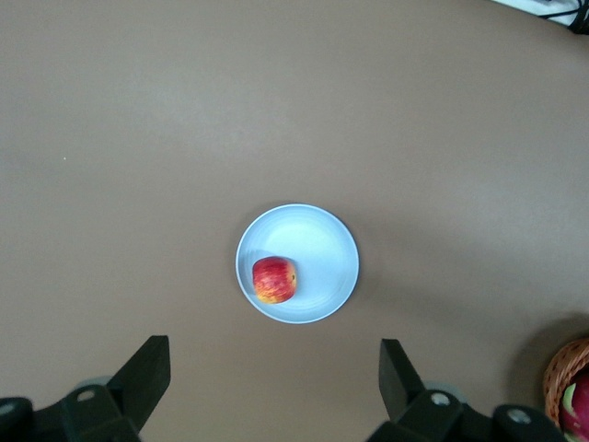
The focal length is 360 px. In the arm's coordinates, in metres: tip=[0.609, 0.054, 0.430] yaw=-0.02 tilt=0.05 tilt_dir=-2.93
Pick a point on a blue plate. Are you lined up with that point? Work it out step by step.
Blue plate: pixel (304, 234)
Where the gripper would land: (303, 236)
Error right in the picture ~ 0.001 m
Error up in the picture ~ 0.004 m
Picture right, in the arm's axes = (cos(yaw), sin(yaw)) = (cos(-0.02), sin(-0.02)) = (1.000, -0.020)
Picture up, in the arm's axes = (-sin(yaw), cos(yaw)) = (0.020, 1.000)
Move = error right * picture right + error up * picture up = 0.001 * (1.000, -0.020) + 0.004 * (0.020, 1.000) = (0.001, 0.004) m
New position = tip + move = (0.609, 0.054) + (0.001, 0.004) = (0.610, 0.058) m
Distance to move = sqrt(0.001**2 + 0.004**2) = 0.004 m
Lined up (within 0.02 m)? 0.004 < 0.02, so yes
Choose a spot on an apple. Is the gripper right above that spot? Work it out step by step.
Apple: pixel (274, 273)
Where the gripper would land: (303, 236)
Error right in the picture ~ -0.043 m
Error up in the picture ~ -0.049 m
Picture right, in the arm's axes = (cos(yaw), sin(yaw)) = (cos(-0.02), sin(-0.02)) = (1.000, -0.020)
Picture up, in the arm's axes = (-sin(yaw), cos(yaw)) = (0.020, 1.000)
Move = error right * picture right + error up * picture up = -0.043 * (1.000, -0.020) + (-0.049) * (0.020, 1.000) = (-0.044, -0.048) m
New position = tip + move = (0.609, 0.054) + (-0.044, -0.048) = (0.565, 0.006) m
Distance to move = sqrt((-0.044)**2 + (-0.048)**2) = 0.065 m
Lined up (within 0.02 m)? 0.065 >= 0.02, so no
